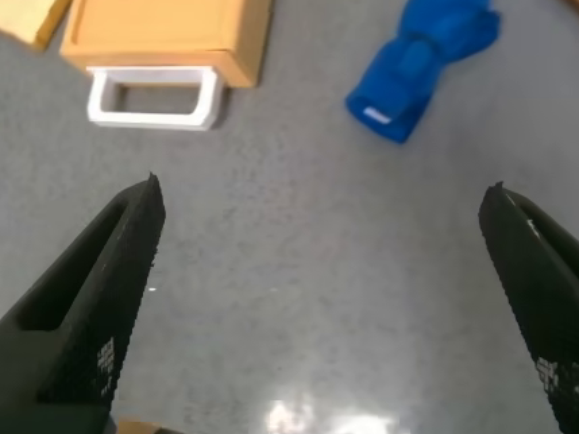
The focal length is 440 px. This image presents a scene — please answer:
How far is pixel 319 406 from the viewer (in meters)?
0.387

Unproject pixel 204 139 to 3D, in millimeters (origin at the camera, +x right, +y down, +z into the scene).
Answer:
(-91, -83, 471)

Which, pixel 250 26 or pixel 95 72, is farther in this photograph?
pixel 95 72

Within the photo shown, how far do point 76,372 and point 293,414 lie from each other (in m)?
0.353

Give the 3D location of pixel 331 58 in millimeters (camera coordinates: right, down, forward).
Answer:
(43, -163, 450)

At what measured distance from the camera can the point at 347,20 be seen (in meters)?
0.454

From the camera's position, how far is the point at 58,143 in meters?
0.524

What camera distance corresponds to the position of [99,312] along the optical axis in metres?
0.084

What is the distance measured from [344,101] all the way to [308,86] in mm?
61

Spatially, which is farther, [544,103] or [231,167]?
[231,167]

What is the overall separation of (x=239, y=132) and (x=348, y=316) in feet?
0.714

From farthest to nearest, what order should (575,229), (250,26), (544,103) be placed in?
(250,26), (544,103), (575,229)

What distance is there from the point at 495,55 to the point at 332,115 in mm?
160

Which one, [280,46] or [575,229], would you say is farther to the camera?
[280,46]

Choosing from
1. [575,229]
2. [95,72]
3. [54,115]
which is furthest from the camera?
[54,115]

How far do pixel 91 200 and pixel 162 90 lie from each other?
0.148 m

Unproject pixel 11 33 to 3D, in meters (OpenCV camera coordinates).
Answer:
(-0.356, -0.236, 0.555)

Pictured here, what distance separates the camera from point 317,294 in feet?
1.335

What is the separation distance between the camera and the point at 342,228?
413mm

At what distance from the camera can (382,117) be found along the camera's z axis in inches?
16.27

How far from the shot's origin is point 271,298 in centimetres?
41.8

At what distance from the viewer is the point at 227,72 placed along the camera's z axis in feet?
1.411

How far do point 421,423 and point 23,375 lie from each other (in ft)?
1.190
